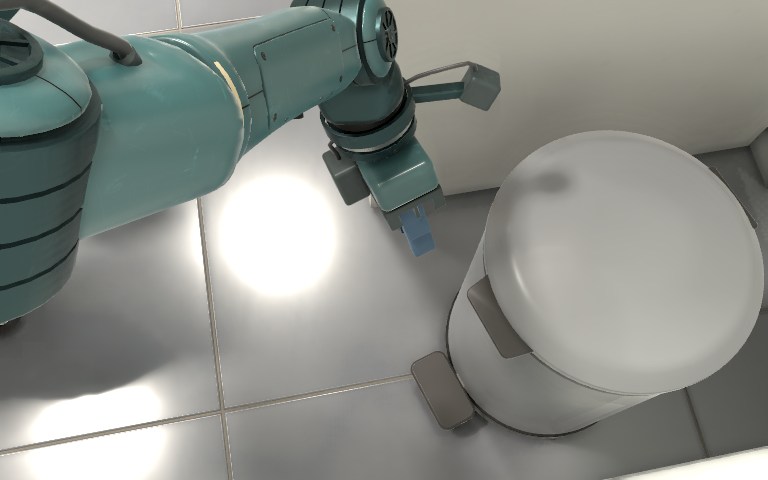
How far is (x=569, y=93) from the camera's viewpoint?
2.792 ft

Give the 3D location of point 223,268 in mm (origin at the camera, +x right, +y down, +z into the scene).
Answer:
(-222, 40, 1015)

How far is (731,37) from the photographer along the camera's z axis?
0.80 m

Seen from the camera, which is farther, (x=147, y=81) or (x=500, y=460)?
(x=500, y=460)

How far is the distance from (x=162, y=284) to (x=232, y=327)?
11.7cm

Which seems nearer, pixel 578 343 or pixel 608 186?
pixel 578 343

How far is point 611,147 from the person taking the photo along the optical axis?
672mm

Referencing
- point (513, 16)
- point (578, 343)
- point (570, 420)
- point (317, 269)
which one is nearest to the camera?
point (578, 343)

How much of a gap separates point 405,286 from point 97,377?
0.42 meters

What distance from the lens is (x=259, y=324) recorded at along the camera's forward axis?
988 mm

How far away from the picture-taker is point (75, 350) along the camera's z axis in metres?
0.97

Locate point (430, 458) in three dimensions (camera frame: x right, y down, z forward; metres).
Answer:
(0.059, 0.278, 0.931)

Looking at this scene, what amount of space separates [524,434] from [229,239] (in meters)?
0.48

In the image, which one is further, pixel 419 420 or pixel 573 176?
pixel 419 420

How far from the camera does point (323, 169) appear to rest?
1.07 m

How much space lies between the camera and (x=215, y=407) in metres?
0.95

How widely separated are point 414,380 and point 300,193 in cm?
31.4

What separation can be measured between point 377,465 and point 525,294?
1.339 feet

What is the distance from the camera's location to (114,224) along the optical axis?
264 mm

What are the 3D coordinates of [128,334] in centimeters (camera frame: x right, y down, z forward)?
(-34.1, 12.6, 97.9)

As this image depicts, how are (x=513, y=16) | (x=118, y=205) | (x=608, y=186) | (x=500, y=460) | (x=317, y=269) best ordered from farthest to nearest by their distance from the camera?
(x=317, y=269) > (x=500, y=460) > (x=513, y=16) > (x=608, y=186) > (x=118, y=205)

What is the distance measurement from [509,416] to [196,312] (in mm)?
435

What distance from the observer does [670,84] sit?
0.88 m
